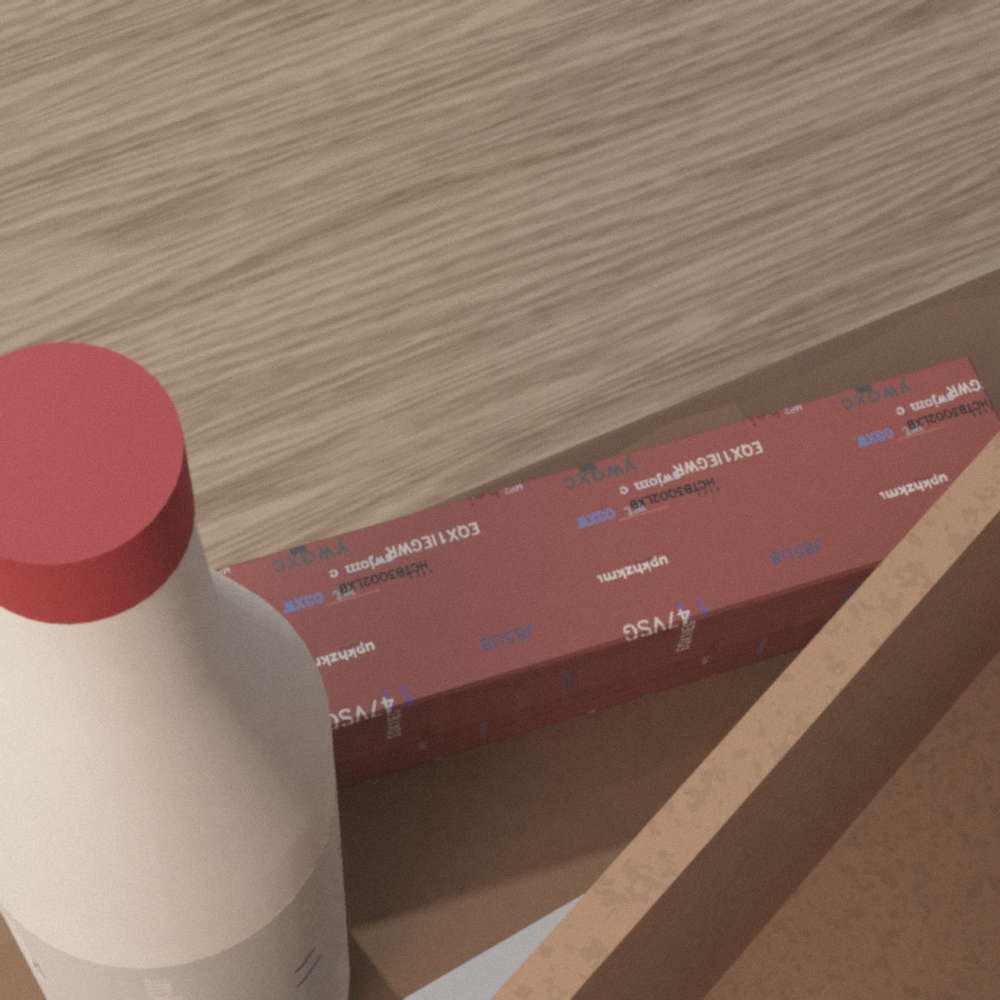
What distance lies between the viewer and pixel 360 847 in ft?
1.612

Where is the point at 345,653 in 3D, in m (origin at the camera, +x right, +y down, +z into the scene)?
(-0.032, 0.032, 0.471)

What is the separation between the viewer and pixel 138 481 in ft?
0.885

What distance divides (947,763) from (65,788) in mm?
242

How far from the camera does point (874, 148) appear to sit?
1540 millimetres

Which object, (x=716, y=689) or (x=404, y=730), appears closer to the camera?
(x=404, y=730)

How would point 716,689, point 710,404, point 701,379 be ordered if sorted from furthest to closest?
point 701,379
point 710,404
point 716,689

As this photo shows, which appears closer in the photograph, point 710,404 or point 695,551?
point 695,551

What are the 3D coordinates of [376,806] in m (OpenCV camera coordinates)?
(-0.027, 0.066, 0.496)

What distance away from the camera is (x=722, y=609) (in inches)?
18.87

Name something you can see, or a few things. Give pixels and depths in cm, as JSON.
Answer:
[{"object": "bottle", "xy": [149, 717], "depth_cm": 30.9}]

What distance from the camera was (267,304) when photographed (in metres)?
1.465

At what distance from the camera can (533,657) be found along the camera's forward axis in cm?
47.2

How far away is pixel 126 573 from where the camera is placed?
0.272 meters

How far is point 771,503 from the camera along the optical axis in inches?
19.32

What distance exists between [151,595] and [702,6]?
136.6 centimetres

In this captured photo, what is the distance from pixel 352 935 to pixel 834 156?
1130 mm

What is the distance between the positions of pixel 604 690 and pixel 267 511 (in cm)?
91.6
